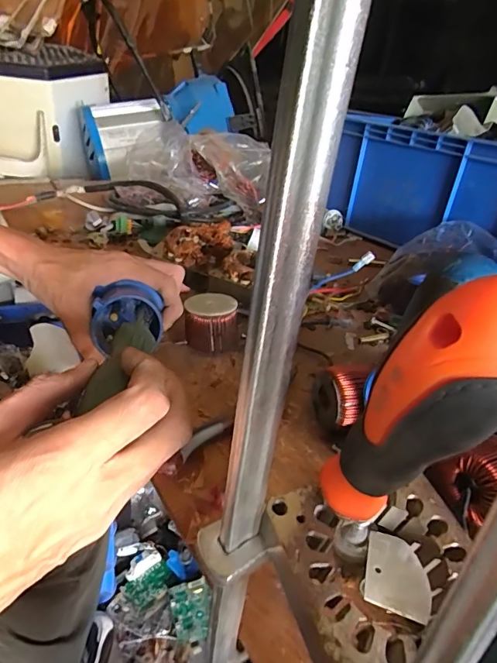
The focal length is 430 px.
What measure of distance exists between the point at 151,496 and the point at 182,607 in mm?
283

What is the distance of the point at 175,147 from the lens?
79.4 centimetres

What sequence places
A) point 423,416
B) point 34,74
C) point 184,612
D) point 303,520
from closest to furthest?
point 423,416 < point 303,520 < point 184,612 < point 34,74

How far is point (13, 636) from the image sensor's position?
549 millimetres

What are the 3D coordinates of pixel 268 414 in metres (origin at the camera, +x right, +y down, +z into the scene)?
(0.006, 0.026, 0.137)

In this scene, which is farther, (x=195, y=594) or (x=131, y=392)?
(x=195, y=594)

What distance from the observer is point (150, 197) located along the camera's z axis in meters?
0.754

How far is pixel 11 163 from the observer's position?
1.272 meters

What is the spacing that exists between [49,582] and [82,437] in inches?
19.18

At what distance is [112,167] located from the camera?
1242 millimetres

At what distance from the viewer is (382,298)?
532mm

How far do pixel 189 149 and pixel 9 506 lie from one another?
74.8cm

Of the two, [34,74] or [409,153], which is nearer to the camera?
[409,153]

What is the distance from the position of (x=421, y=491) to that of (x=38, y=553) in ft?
0.540

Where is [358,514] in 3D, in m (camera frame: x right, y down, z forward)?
(0.039, 0.066, 0.155)

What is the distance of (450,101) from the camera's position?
0.883 meters

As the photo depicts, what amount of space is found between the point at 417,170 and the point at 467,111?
146 millimetres

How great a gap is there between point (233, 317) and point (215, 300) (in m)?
0.028

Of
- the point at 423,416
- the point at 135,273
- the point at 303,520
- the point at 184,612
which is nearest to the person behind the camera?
the point at 423,416

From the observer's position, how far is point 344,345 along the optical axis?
461 mm

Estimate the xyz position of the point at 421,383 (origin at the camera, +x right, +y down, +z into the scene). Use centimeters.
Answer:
(4.2, 1.2, 10.5)

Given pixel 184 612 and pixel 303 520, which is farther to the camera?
pixel 184 612

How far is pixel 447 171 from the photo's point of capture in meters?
0.644
